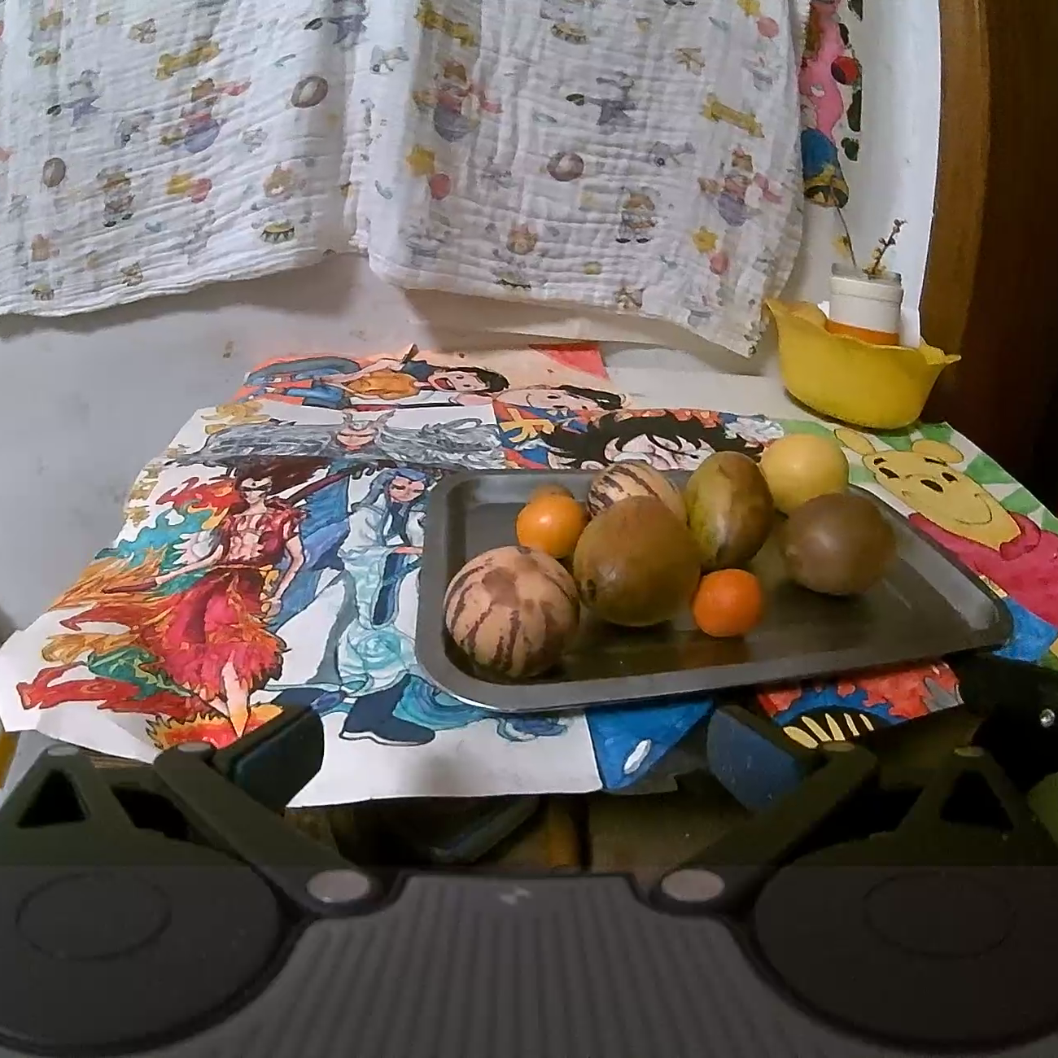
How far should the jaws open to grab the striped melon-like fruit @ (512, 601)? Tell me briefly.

About 4.9 cm.

